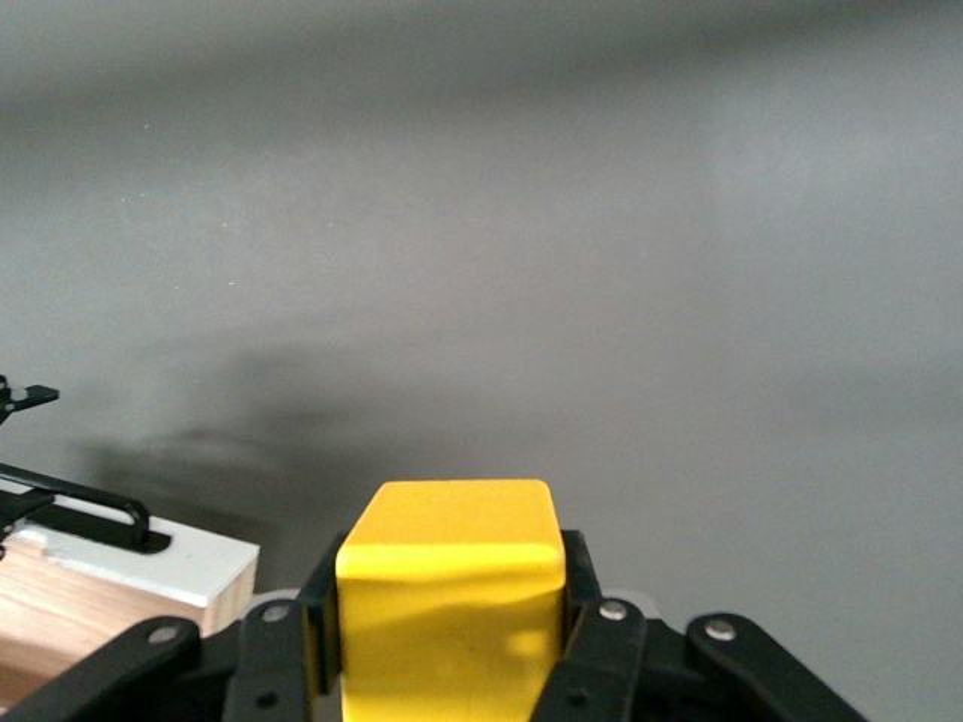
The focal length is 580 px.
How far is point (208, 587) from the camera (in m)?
0.463
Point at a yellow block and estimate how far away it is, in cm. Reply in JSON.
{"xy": [449, 564], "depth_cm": 12.4}
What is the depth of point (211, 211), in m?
0.555
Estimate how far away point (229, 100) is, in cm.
52.7
